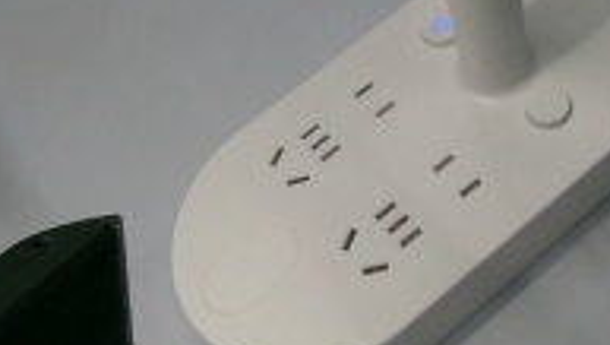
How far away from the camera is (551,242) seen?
214mm

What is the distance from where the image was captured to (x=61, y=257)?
0.082 meters

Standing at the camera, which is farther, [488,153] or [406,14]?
[406,14]

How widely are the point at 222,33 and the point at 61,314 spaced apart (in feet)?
0.862

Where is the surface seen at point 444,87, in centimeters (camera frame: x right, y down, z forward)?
(4.8, -2.9, 23.1)

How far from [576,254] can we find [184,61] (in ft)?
0.651

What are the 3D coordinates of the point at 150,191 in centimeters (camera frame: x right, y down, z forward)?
(-6.3, 0.8, 29.4)

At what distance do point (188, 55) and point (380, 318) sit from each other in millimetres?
181

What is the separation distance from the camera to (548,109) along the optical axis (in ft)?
0.689

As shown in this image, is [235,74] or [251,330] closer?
[251,330]

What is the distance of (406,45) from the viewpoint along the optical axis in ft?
0.811

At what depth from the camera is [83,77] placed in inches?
13.65

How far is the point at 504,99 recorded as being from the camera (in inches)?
8.63

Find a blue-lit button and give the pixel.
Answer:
(437, 26)

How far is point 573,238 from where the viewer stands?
0.219 meters

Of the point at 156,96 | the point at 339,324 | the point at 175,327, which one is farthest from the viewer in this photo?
the point at 156,96

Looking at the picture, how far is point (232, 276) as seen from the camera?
22.2cm

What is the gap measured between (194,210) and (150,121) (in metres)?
0.087
